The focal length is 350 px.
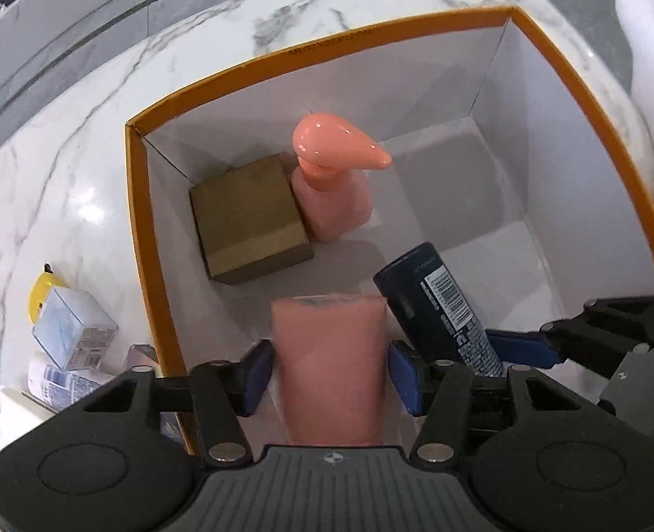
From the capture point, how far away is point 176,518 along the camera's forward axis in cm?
4.3

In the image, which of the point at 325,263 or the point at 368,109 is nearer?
the point at 368,109

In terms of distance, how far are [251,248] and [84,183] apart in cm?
21.6

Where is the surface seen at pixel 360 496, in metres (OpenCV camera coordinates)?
(0.005, 0.039, 0.050)

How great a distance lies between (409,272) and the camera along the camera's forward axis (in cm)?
16.5

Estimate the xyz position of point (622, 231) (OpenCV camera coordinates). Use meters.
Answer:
(0.147, -0.017, 0.129)

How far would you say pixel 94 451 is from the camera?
0.170 feet

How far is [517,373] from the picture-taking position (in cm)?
8.6

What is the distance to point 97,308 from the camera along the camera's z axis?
233mm

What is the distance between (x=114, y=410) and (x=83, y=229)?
0.256 metres

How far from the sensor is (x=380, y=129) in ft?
0.749

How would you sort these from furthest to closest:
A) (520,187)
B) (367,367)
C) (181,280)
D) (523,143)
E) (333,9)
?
(333,9) → (520,187) → (523,143) → (181,280) → (367,367)

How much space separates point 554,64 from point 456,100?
0.089 meters

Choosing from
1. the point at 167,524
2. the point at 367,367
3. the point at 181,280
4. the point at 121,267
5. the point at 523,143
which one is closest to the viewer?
the point at 167,524

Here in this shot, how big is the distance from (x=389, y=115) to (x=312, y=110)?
6.0cm

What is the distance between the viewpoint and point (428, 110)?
0.221 m

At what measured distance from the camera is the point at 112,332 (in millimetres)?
236

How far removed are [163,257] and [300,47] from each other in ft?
0.363

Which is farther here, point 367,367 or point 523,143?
point 523,143

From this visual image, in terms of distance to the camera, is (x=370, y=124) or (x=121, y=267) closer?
(x=370, y=124)

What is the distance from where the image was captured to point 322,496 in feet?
0.164

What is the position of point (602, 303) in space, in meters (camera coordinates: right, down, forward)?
(0.131, 0.018, 0.130)

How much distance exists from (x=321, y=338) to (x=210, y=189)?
0.118 metres
